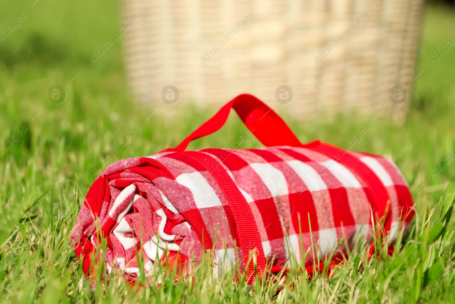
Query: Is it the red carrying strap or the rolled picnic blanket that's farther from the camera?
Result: red carrying strap
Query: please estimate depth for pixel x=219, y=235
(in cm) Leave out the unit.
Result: 57.2
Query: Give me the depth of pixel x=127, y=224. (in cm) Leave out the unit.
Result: 59.0
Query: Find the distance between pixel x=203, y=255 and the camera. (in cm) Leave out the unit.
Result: 54.8
